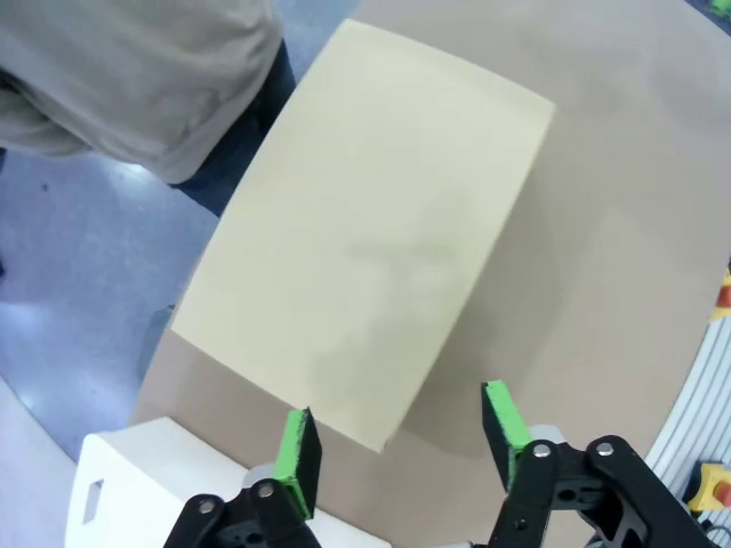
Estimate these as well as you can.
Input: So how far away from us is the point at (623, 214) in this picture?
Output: About 0.421 m.
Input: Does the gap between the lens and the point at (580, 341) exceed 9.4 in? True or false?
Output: True.
